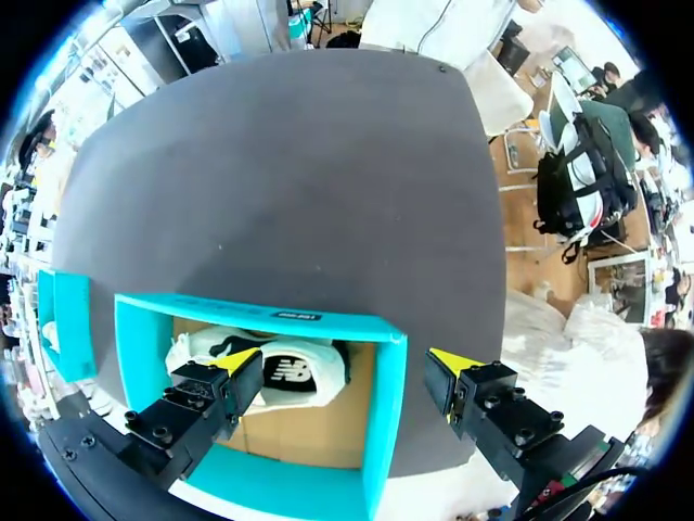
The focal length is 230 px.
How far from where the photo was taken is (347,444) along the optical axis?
30.2 cm

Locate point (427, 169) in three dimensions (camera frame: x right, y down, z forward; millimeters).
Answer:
(144, -167, 356)

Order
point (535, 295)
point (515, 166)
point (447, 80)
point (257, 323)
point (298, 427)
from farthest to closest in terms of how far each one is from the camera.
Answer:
1. point (515, 166)
2. point (535, 295)
3. point (447, 80)
4. point (298, 427)
5. point (257, 323)

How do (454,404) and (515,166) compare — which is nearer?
(454,404)

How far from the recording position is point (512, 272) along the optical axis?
3.605 feet

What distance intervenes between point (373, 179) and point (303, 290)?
20.7 cm

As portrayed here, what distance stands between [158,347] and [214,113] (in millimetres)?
495

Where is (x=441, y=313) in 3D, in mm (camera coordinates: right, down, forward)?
(151, 74, 330)

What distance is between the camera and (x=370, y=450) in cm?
25.3

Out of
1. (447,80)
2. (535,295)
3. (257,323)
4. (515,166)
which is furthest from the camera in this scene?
(515,166)

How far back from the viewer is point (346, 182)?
1.154 feet

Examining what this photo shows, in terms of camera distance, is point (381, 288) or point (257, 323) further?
point (381, 288)

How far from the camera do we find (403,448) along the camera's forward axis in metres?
0.303

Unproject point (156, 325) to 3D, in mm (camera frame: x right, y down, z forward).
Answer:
(-314, 99, 277)

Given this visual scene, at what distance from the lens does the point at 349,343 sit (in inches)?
12.77

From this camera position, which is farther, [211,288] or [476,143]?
[476,143]

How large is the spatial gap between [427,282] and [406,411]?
0.217 m

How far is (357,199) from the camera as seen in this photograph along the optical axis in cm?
34.9

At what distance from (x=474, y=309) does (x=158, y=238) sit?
1.950 feet

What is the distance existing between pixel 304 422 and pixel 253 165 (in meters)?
0.445

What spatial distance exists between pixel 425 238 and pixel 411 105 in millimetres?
287

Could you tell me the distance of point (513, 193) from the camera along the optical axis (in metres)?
1.150

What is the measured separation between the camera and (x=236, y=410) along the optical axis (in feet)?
0.241
